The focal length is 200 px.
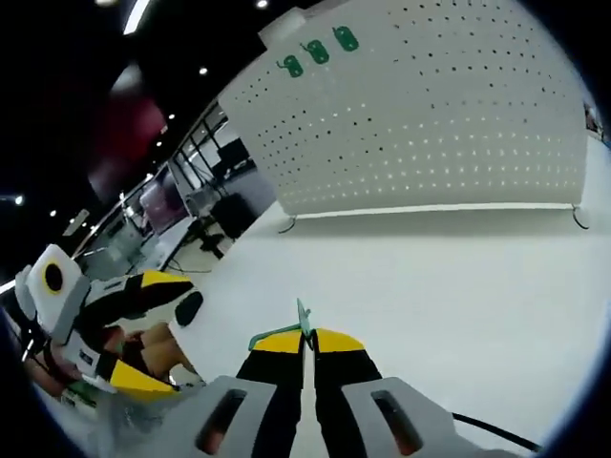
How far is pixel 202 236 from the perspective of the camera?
31.76 inches

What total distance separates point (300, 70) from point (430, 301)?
0.39m

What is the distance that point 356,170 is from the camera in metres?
0.34

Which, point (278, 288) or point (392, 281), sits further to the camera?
point (278, 288)

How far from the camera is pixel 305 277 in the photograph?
33.9 cm

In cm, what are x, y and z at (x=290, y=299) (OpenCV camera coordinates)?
(-2.9, 10.1, 31.3)

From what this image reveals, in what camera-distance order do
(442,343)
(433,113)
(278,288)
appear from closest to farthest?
(442,343)
(433,113)
(278,288)

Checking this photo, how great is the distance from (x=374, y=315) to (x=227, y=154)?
115.84 inches

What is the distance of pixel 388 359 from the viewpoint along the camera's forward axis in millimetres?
173

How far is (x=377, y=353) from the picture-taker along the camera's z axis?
18.4 centimetres

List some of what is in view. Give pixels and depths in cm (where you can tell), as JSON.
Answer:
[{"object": "pegboard", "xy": [439, 114], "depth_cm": 20.1}, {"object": "table", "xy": [458, 286], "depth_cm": 19.0}, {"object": "hook", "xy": [301, 320]}]

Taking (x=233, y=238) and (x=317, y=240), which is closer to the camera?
(x=317, y=240)

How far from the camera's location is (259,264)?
1.437 feet

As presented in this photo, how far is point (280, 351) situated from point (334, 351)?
0.02m

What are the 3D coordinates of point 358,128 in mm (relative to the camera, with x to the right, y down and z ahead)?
(79, -173, 284)

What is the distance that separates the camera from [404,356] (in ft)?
0.55

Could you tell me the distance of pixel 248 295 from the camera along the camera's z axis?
369 mm

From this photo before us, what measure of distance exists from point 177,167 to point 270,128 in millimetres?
6633
